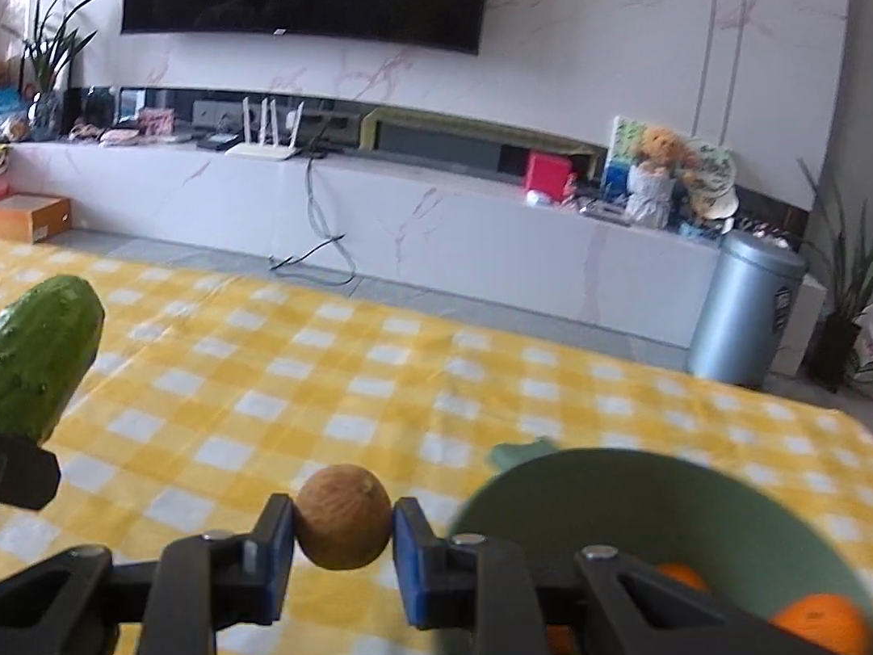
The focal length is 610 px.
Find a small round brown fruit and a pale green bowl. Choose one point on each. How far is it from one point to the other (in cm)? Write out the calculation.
Small round brown fruit: pixel (342, 514), depth ≈ 13.5 cm
Pale green bowl: pixel (637, 501), depth ≈ 25.4 cm
Gap across the image ≈ 14.0 cm
Depth gap = 25.4 - 13.5 = 11.9 cm
Straight-line distance = √(gap across the image² + depth gap²) = √(14.0² + 11.9²) = 18.4 cm
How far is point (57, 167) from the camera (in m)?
1.92
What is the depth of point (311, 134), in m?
1.87
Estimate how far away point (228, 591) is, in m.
0.09
